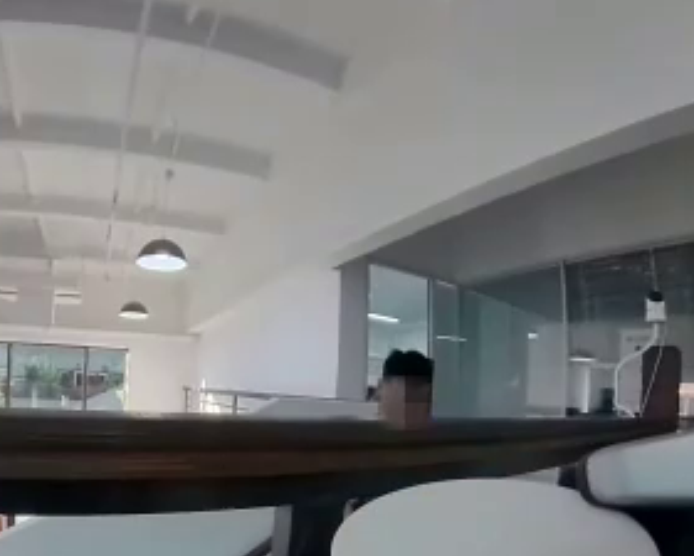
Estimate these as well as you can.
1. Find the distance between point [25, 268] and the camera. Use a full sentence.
Along the camera's viewing axis, point [25, 268] is 450.2 centimetres out.
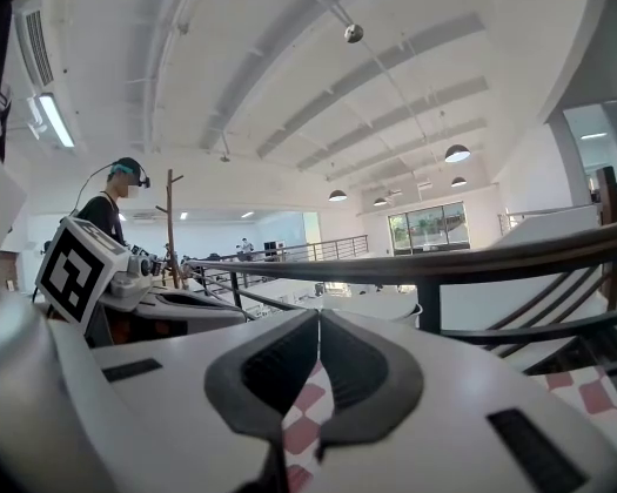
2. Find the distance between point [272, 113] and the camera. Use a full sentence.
Along the camera's viewing axis, point [272, 113] is 300.0 centimetres out.
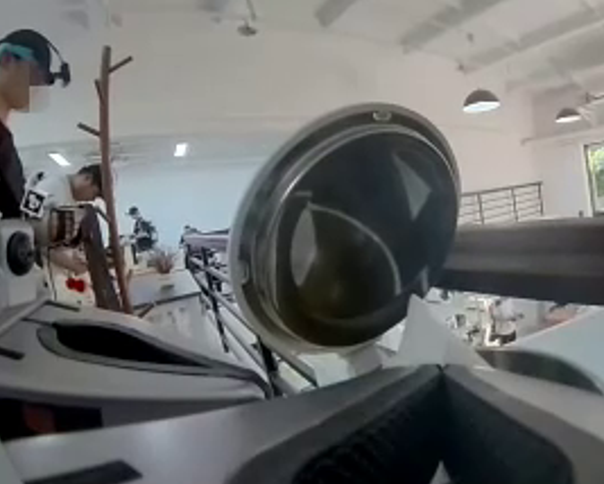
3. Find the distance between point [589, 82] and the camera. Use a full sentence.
Along the camera's viewing axis, point [589, 82] is 400.6 centimetres out.
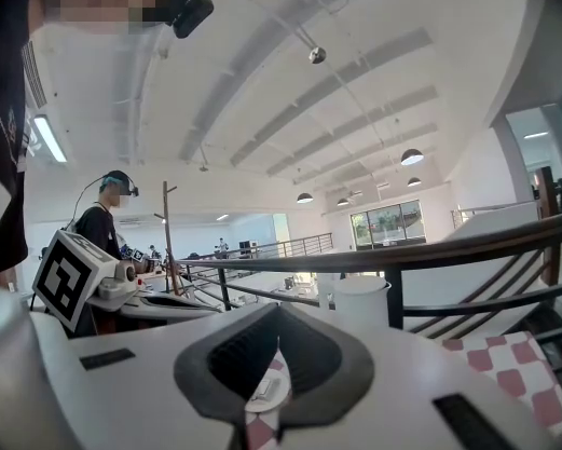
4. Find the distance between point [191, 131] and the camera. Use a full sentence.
Along the camera's viewing axis, point [191, 131] is 293.6 centimetres out.
